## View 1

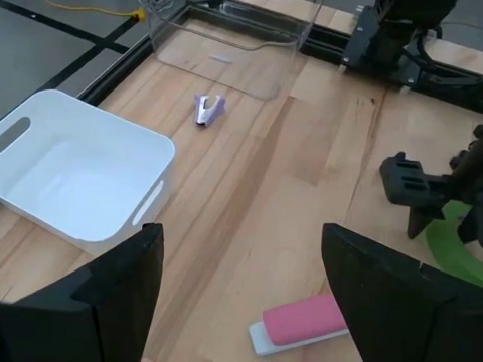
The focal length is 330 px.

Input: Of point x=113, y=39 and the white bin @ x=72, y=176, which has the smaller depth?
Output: the white bin @ x=72, y=176
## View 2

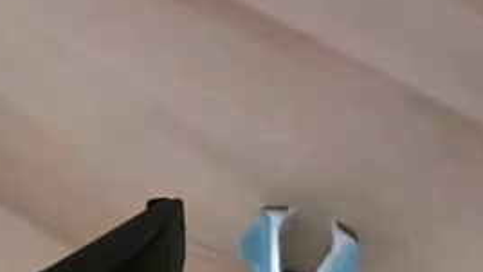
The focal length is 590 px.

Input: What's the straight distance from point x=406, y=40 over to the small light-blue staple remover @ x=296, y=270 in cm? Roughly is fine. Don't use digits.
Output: twelve centimetres
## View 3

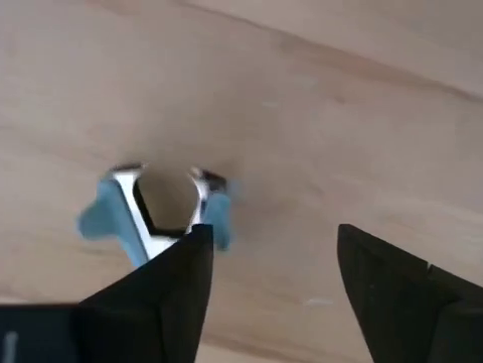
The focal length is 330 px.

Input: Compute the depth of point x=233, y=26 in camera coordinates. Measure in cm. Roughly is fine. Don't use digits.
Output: thirteen centimetres
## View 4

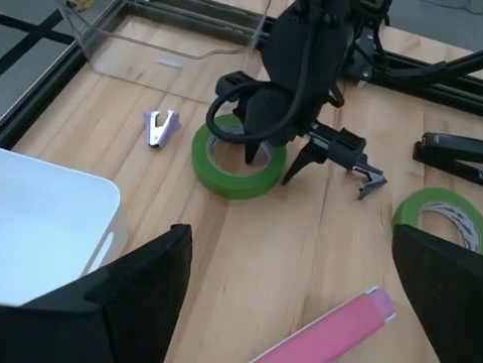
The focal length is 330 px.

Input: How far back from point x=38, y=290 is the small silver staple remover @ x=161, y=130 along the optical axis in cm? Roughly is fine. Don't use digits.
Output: ten centimetres
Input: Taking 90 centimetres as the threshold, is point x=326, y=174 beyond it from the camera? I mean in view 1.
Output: no
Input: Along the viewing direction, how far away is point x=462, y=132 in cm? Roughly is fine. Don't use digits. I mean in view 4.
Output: fifty centimetres
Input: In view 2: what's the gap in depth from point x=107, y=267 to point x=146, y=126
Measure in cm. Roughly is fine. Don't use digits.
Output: twenty centimetres
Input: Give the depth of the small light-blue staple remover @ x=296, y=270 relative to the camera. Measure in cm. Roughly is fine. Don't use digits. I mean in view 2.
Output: twenty-six centimetres
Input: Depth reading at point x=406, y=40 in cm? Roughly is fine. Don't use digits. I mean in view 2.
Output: twenty-six centimetres
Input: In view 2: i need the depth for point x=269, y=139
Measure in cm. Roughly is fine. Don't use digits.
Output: twenty-seven centimetres
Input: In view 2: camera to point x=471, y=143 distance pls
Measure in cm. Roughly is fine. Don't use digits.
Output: twenty-five centimetres
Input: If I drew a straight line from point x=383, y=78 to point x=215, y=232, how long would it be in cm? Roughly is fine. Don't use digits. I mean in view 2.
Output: ten centimetres
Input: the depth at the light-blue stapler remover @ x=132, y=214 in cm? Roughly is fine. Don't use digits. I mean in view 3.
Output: twelve centimetres
